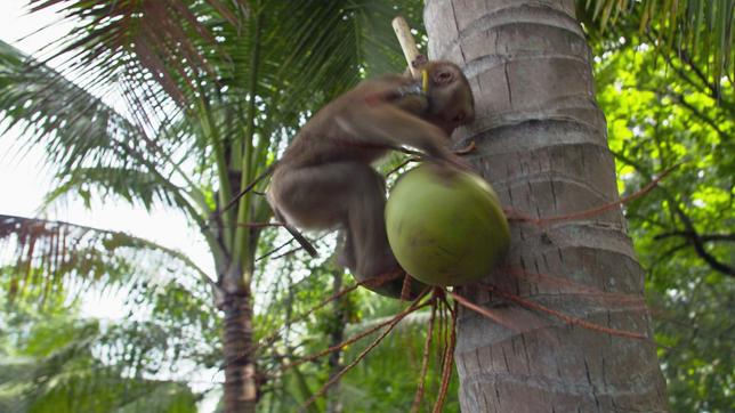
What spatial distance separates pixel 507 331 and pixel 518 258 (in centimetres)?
17

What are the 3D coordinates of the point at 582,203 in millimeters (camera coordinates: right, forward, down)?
(488, 1754, -6)

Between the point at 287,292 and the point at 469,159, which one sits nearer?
the point at 469,159

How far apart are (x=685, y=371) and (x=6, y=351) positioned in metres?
9.90

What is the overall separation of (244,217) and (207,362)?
239cm

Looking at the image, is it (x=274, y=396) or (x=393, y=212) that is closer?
(x=393, y=212)

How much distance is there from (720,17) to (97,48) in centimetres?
269

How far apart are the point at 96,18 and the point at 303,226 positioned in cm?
180

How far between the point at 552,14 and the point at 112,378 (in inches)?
250

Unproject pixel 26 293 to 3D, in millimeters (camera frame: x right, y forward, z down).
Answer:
(-2615, 5934, 670)

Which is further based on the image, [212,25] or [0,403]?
[0,403]

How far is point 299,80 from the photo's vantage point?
5273 mm

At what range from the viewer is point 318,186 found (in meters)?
2.28

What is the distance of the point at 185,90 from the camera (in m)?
5.00

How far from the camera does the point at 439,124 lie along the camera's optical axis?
2.06m

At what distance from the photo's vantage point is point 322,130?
2.27 metres

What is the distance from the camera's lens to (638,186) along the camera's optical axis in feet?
28.4

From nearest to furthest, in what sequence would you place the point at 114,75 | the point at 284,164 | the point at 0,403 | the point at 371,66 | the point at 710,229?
the point at 284,164
the point at 114,75
the point at 371,66
the point at 0,403
the point at 710,229

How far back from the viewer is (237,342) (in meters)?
6.35

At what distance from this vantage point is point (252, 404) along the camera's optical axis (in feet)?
20.6

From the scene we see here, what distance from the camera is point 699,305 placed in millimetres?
7801

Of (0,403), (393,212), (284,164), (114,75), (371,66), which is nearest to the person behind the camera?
(393,212)

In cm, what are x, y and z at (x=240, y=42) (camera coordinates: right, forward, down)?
(-95, 577, -122)
